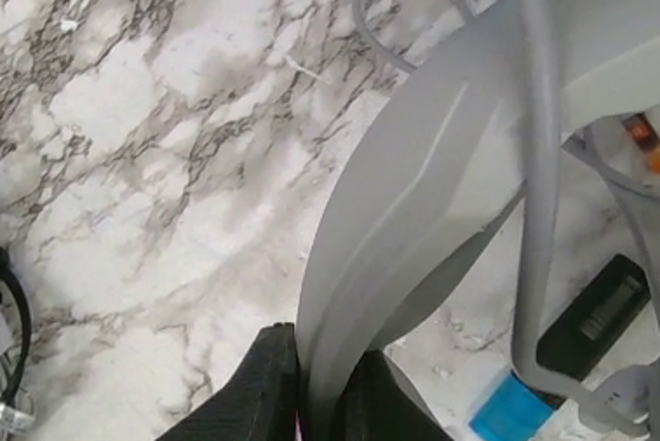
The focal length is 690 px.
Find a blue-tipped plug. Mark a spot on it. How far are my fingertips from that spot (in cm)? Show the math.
Where the fingertips would meet: pixel (325, 346), depth ≈ 14.9 cm
Blue-tipped plug: pixel (516, 413), depth ≈ 31.2 cm
Ahead = object depth − fingertip depth = 31.2 − 14.9 = 16.3 cm
Right of the fingertips ≈ 8.0 cm
Down from the fingertips ≈ 5.2 cm
Distance = √(ahead² + right² + down²) = √(16.3² + 8.0² + 5.2²) = 18.9 cm
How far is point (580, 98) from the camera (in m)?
0.087
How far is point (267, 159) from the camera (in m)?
0.329
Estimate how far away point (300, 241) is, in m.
0.332
